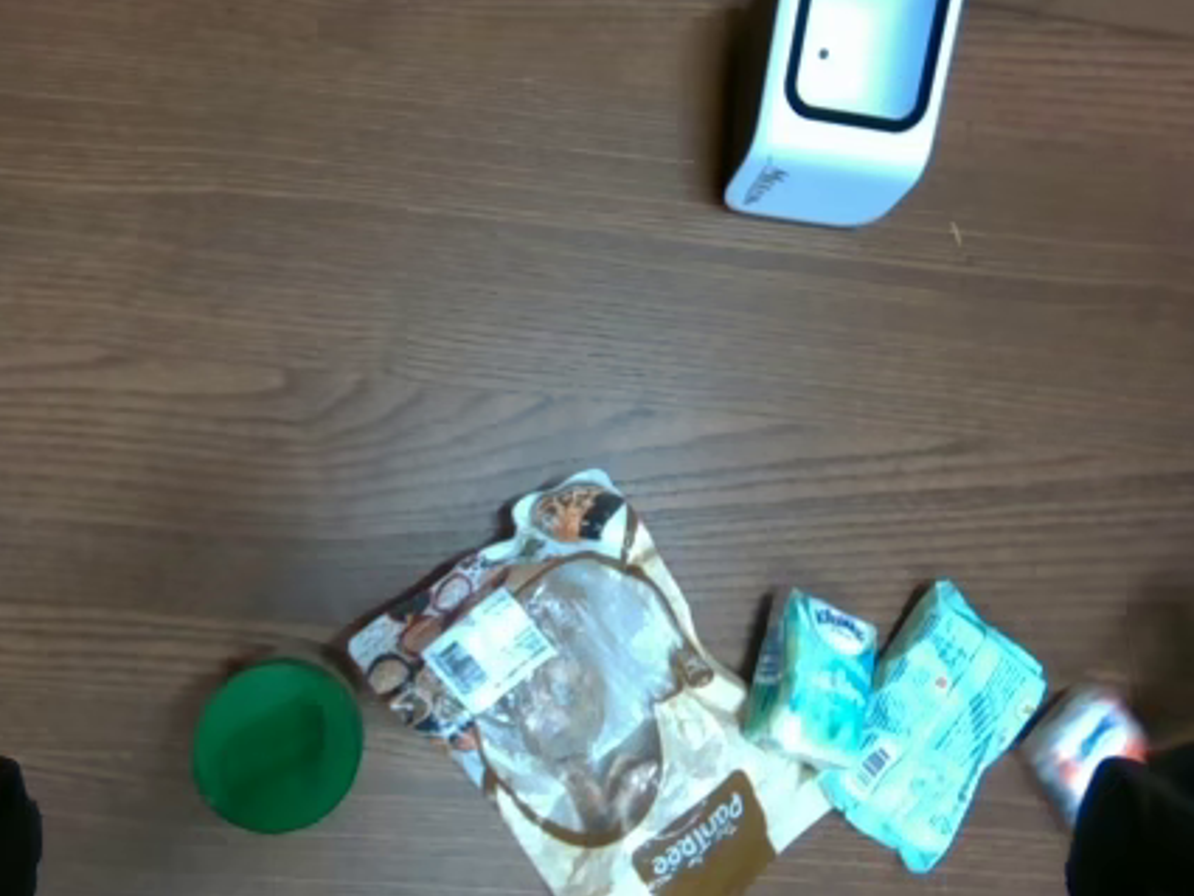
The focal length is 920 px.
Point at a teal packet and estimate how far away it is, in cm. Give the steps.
Pixel: (818, 650)
Edges: (796, 756), (829, 608)
Apparent size = √((829 - 796)² + (756 - 608)²) = 152 px
True size ≈ 7.3 cm
Distance from the camera = focal length · true size / apparent size = 920 · 7.3 / 152 = 44.2 cm
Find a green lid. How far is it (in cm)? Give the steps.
Pixel: (276, 745)
Edges: (250, 829), (305, 664)
Apparent size = √((305 - 250)² + (829 - 664)²) = 174 px
True size ≈ 6.7 cm
Distance from the camera = focal length · true size / apparent size = 920 · 6.7 / 174 = 35.4 cm
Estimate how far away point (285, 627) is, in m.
0.44
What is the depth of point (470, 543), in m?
0.46
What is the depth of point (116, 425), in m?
0.44
